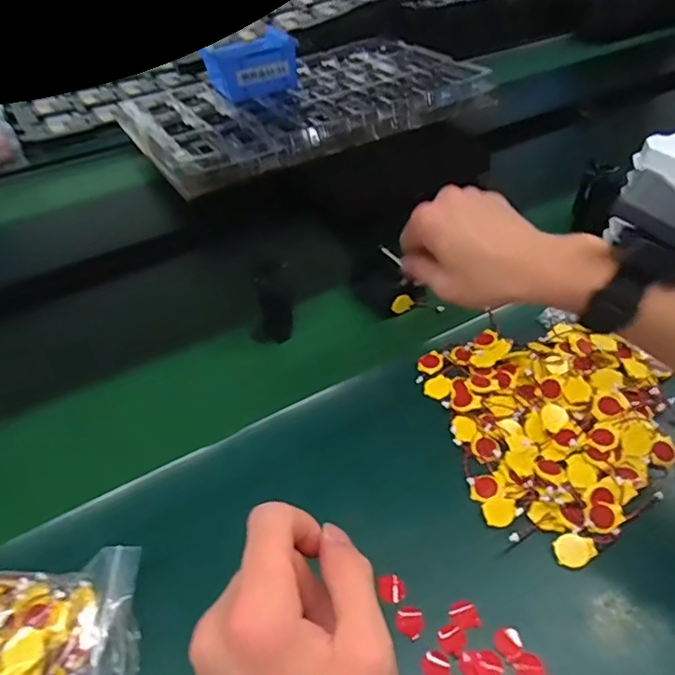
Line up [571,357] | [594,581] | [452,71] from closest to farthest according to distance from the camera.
1. [594,581]
2. [571,357]
3. [452,71]

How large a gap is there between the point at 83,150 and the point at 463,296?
0.757 meters

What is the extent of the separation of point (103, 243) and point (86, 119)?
9.58 inches

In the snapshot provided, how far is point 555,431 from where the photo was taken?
0.403m

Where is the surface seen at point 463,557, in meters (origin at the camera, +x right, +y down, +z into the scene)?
(0.081, 0.140, 0.347)

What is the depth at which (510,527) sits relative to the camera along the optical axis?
0.358 meters

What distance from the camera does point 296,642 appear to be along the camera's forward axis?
0.194 m

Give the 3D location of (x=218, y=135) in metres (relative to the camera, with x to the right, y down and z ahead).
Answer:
(-0.158, -0.268, 0.723)

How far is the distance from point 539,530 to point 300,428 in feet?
0.607

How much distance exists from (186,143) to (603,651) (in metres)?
0.697

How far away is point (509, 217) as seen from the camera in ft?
1.230

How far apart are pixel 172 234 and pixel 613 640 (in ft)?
2.472

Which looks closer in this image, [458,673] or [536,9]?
[458,673]

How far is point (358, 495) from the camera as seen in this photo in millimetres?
382

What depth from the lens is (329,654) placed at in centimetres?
19.6

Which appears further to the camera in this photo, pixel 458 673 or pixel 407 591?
pixel 407 591

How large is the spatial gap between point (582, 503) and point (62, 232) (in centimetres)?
80.9

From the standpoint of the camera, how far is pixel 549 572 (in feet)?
1.110

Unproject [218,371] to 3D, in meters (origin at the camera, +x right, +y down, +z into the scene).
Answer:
(-0.132, 0.038, 0.604)

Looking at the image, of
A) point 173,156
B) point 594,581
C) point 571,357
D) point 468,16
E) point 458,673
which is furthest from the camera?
point 468,16

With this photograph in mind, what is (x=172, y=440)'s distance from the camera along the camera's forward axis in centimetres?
58.7

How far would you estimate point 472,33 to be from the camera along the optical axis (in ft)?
3.794

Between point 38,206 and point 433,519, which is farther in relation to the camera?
point 38,206
